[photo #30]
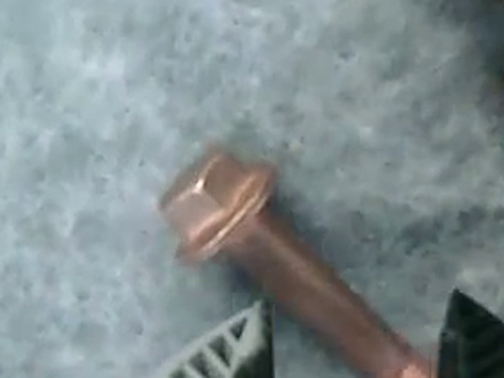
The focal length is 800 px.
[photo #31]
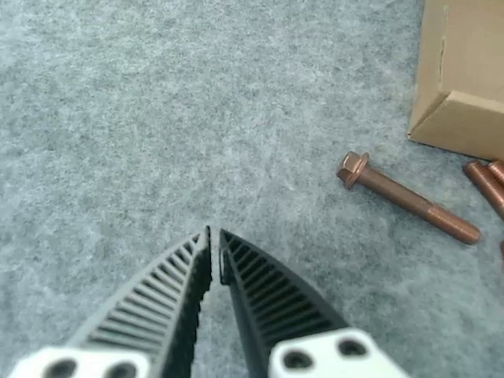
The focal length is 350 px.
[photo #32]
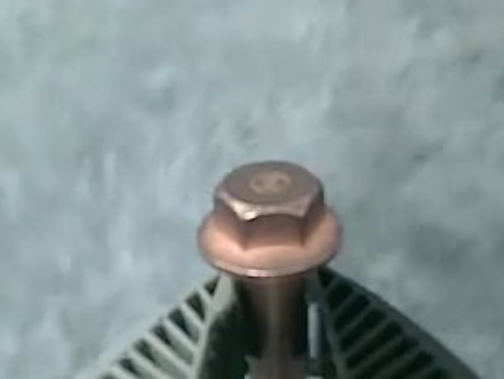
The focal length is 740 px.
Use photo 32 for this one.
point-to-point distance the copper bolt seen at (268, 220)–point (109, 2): 4.2in
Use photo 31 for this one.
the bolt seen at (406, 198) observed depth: 6.4in
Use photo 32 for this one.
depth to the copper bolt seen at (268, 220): 4.4in
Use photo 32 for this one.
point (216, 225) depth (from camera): 4.7in
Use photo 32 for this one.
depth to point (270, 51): 7.5in
